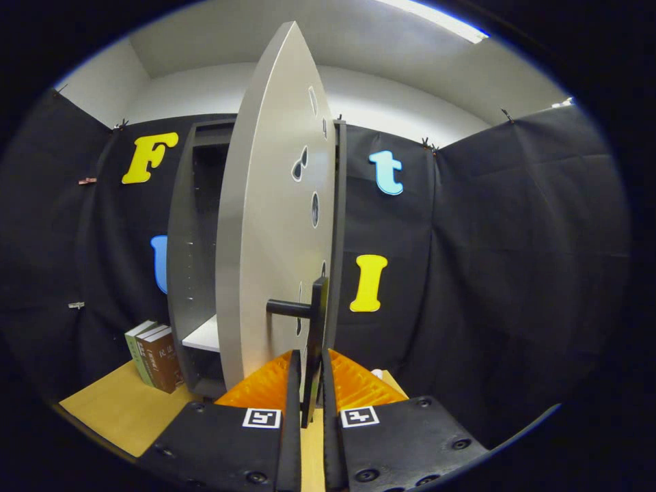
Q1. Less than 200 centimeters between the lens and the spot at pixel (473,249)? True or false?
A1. true

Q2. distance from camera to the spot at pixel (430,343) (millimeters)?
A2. Around 1012 millimeters.

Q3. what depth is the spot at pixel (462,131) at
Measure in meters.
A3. I'd estimate 1.258 meters.

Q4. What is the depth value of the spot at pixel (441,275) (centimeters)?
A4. 105.9 centimeters.

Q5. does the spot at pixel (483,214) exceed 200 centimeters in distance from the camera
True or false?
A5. false

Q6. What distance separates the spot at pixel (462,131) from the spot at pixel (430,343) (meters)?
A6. Around 1.679 meters, point to point.

